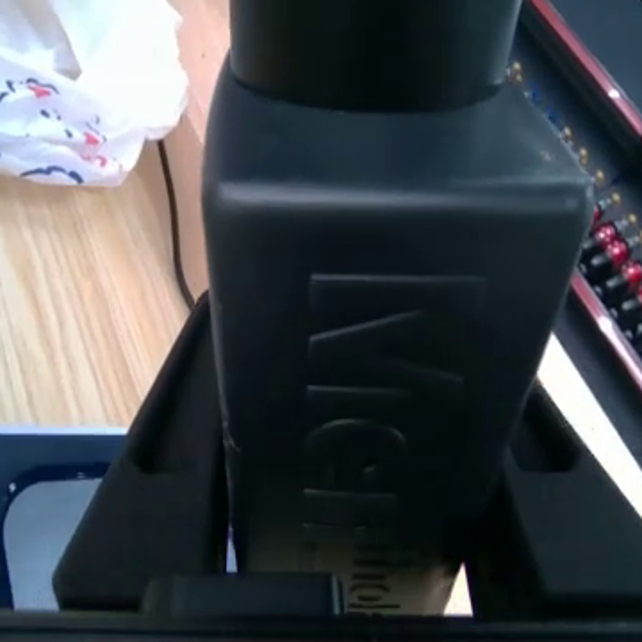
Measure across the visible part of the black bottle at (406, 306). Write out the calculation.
Physical span ≈ 3.4 cm
Edges: (213, 306), (559, 306)
Apparent span = 559 - 213 = 346 px
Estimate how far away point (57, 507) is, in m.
0.140
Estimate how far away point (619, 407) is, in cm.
179.9
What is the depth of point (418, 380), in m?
0.064
